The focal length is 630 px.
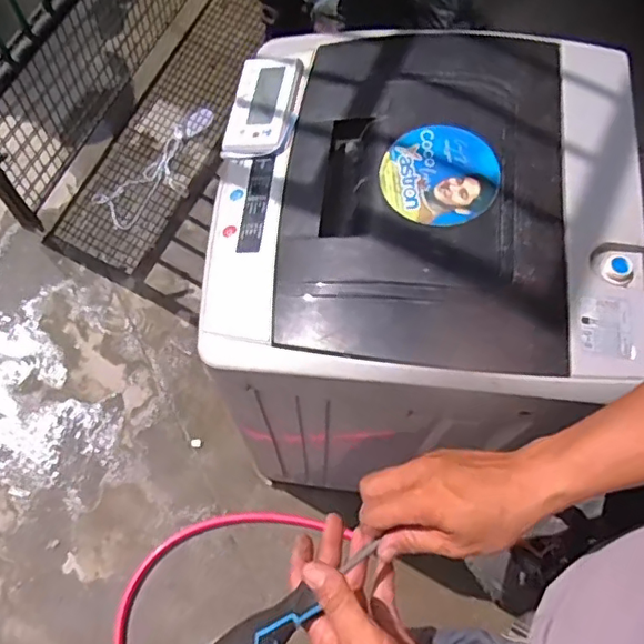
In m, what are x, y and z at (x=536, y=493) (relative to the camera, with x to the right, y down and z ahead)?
(0.149, 0.119, 0.444)

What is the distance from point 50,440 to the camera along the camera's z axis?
1.47 metres

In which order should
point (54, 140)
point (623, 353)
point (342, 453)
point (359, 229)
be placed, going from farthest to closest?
point (54, 140) → point (342, 453) → point (359, 229) → point (623, 353)

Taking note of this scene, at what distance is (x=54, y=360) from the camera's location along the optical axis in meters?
1.53

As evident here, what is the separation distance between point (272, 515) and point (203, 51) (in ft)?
4.62

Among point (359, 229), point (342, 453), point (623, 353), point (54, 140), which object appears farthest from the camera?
point (54, 140)

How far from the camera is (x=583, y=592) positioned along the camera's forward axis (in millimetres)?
435

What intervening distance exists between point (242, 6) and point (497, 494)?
6.458 feet

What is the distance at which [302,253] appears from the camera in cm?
69.3

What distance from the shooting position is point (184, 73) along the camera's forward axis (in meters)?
1.93

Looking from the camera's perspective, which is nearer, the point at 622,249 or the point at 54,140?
the point at 622,249

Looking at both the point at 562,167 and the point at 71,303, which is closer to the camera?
the point at 562,167

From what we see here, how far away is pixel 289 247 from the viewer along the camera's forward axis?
703 mm

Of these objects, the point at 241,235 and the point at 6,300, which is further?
the point at 6,300

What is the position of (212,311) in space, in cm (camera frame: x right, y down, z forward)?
(-12.1, -1.2, 69.9)

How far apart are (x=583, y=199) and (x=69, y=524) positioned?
4.093 feet

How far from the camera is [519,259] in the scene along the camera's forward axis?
66.8cm

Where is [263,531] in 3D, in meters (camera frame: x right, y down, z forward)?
(-0.128, 0.459, 1.392)

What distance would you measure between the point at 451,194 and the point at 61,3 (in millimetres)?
1090

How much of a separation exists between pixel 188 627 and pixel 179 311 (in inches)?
28.22

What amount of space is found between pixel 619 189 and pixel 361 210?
282mm

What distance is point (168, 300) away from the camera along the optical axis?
159.6 cm

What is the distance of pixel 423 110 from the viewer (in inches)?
29.13
